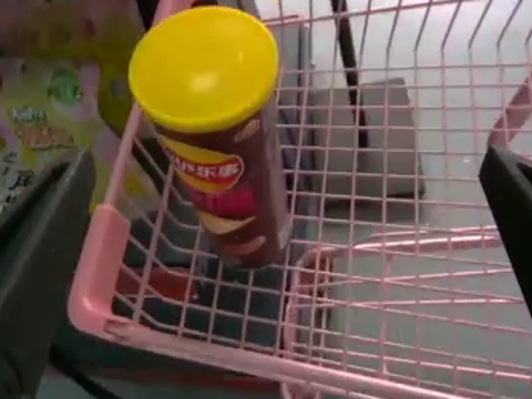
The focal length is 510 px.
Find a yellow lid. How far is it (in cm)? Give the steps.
Pixel: (206, 56)
Edges: (129, 69), (276, 69)
Size in the image = 276 - 129 = 147 px
Real size ≈ 7.1 cm
Distance from the camera = focal length × real size / size in the image = 510 × 7.1 / 147 = 24.6 cm
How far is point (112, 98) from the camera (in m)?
0.500
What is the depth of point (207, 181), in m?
0.280
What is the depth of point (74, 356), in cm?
97.6
